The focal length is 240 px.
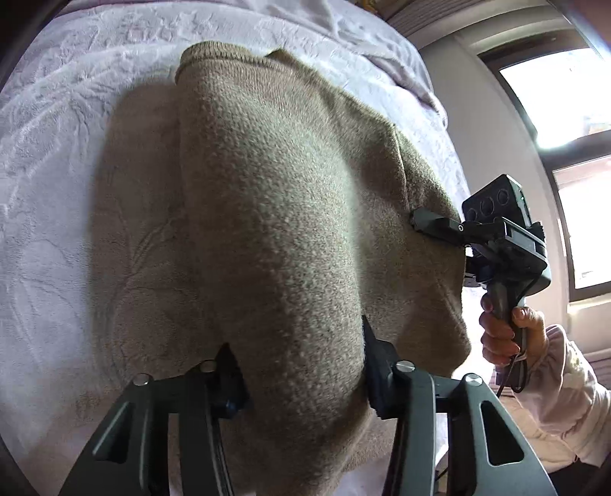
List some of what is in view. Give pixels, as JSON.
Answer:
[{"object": "brown knitted sweater", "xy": [274, 198]}]

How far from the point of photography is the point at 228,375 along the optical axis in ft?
0.263

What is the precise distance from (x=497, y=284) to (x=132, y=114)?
0.346 metres

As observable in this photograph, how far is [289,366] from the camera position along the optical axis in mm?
79

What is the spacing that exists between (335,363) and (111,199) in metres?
0.152

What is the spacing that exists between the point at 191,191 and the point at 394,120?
1.230 ft

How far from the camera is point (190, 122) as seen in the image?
0.296 ft

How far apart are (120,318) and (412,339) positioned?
21.7 centimetres

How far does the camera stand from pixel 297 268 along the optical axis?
8.6 cm

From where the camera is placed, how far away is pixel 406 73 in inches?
16.31

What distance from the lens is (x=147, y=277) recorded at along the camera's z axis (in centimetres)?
11.4

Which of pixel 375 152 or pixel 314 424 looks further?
pixel 375 152

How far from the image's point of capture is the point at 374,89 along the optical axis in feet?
1.030

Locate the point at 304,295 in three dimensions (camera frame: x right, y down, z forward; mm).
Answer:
(-1, 13, 85)

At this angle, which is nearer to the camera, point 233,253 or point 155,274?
point 233,253

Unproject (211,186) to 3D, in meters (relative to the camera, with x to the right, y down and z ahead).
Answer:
(-0.039, -0.030, 0.087)

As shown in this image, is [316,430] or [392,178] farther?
[392,178]

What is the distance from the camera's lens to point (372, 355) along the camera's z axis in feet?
0.311
